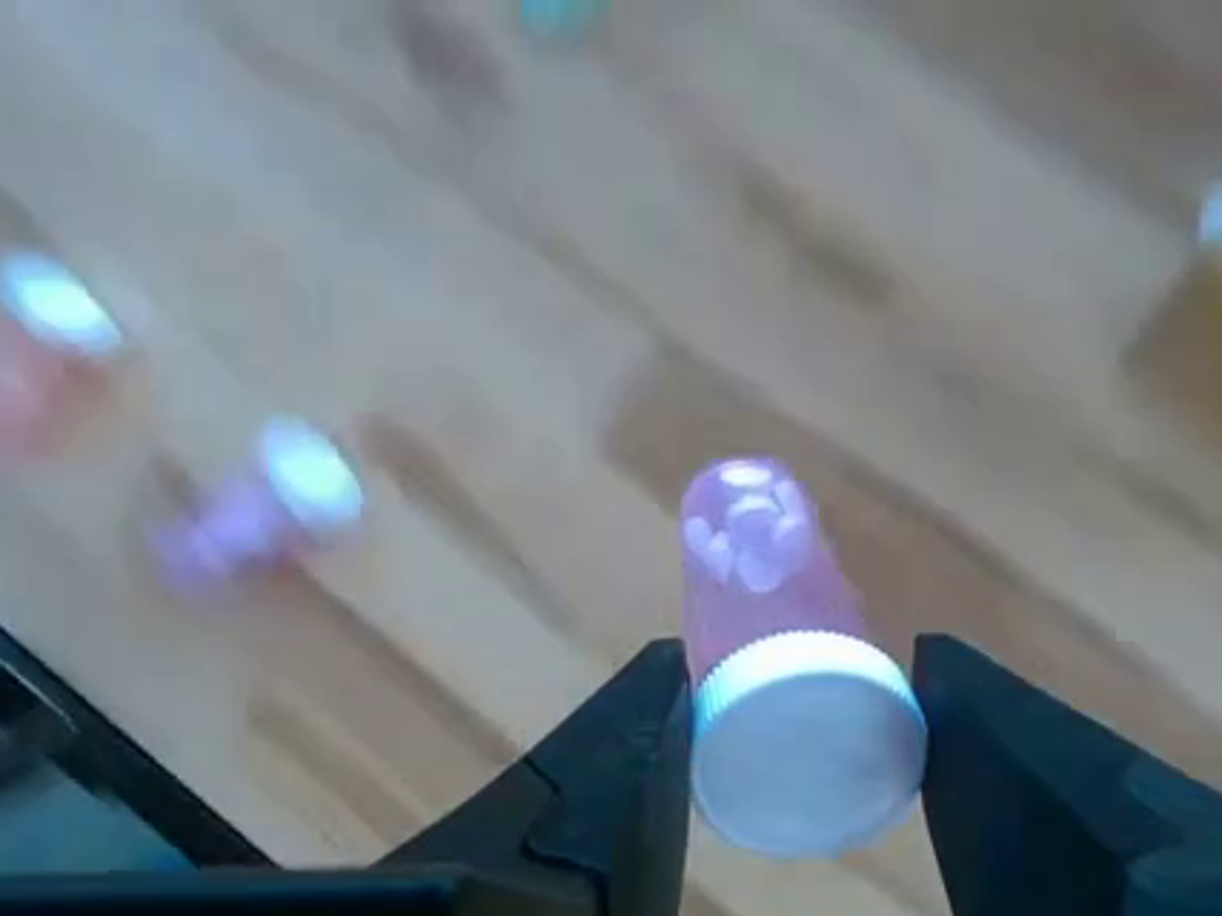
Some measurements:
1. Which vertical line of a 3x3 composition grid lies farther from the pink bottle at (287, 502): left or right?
Right.
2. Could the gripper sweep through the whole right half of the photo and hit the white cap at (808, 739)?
Yes.
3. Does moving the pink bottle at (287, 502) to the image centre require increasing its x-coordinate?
Yes.
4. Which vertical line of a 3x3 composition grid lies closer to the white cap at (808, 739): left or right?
Right.
